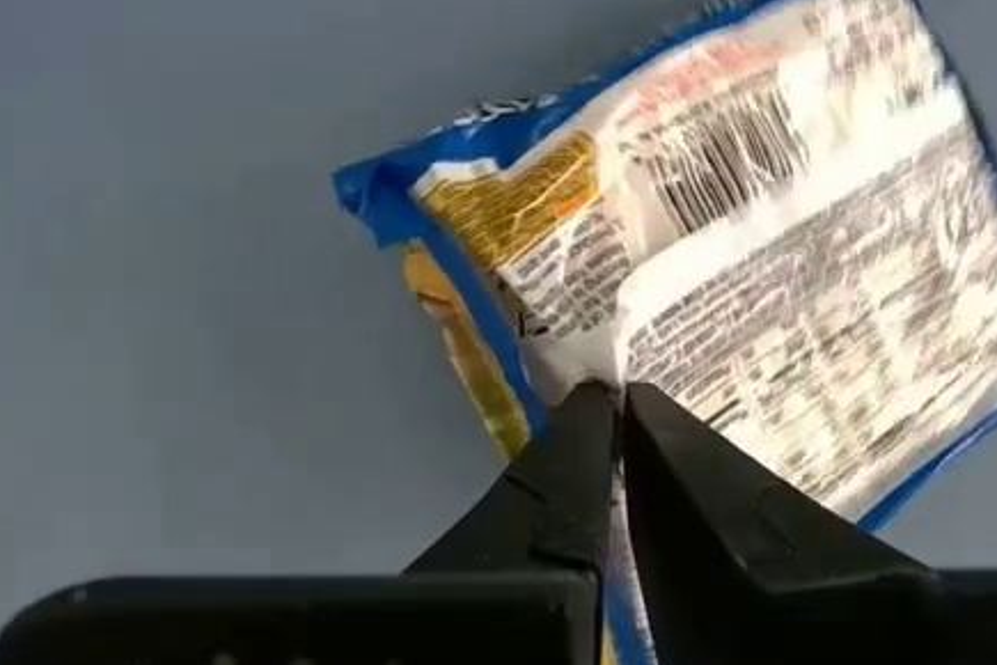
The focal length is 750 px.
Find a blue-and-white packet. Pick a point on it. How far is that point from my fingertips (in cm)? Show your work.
Where the fingertips would meet: pixel (632, 423), depth ≈ 10.9 cm
Blue-and-white packet: pixel (750, 232), depth ≈ 12.4 cm
Forward = object depth − fingertip depth = 12.4 − 10.9 = 1.5 cm
Right of the fingertips ≈ 2.1 cm
Down from the fingertips ≈ -2.9 cm
Total distance = √(forward² + right² + down²) = √(1.5² + 2.1² + (-2.9)²) = 3.9 cm
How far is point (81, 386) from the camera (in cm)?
15.2
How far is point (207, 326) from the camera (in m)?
0.15
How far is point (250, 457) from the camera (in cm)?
15.8
